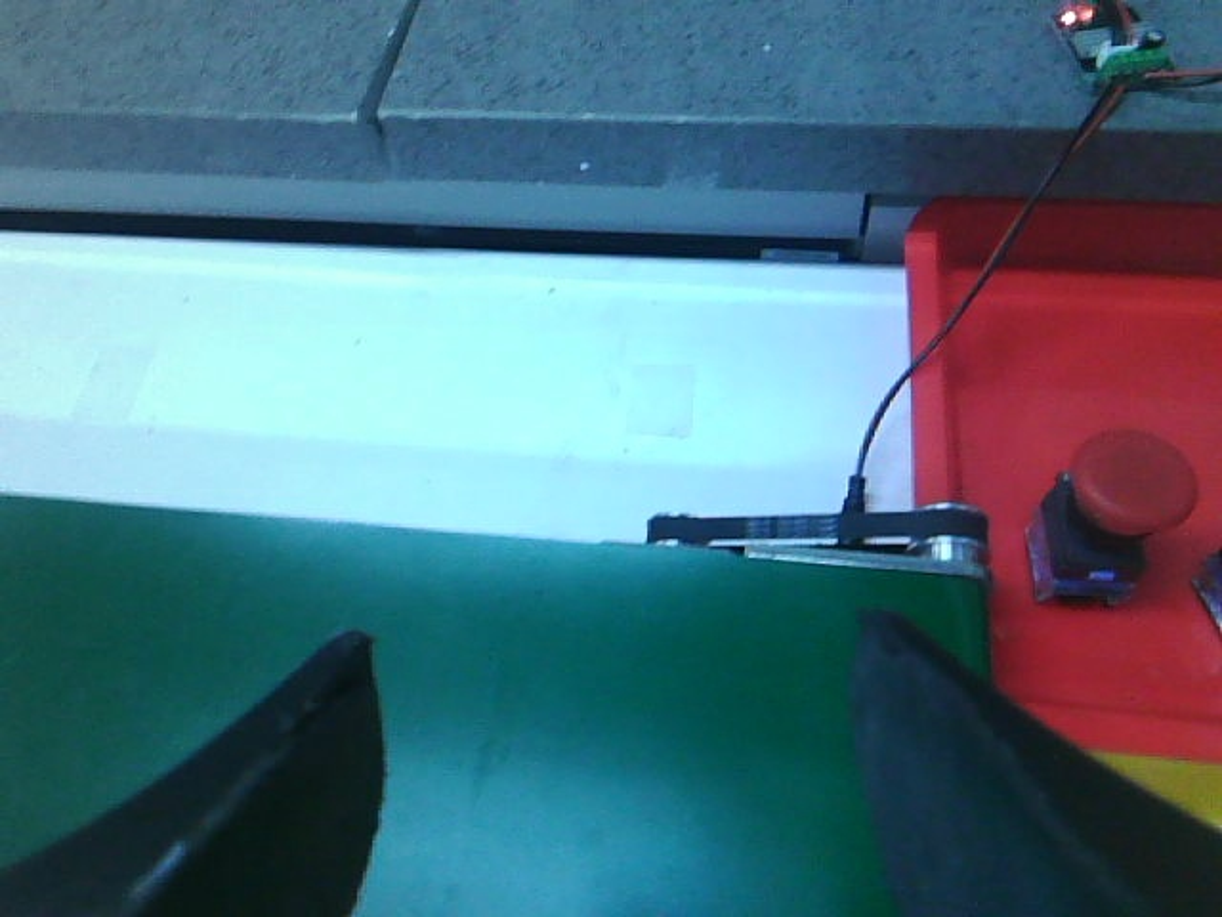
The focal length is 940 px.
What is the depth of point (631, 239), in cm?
48.9
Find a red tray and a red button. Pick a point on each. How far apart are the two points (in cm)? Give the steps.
Red tray: pixel (1093, 335), depth: about 43.1 cm
Red button: pixel (1135, 482), depth: about 31.1 cm
Gap in the image plane: about 7.8 cm
Depth gap = 43.1 - 31.1 = 12.0 cm
Total distance = sqrt(gap in the image plane^2 + depth gap^2) = sqrt(7.8^2 + 12.0^2) = 14.3 cm
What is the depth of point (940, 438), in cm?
37.8
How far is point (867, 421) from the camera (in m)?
0.42
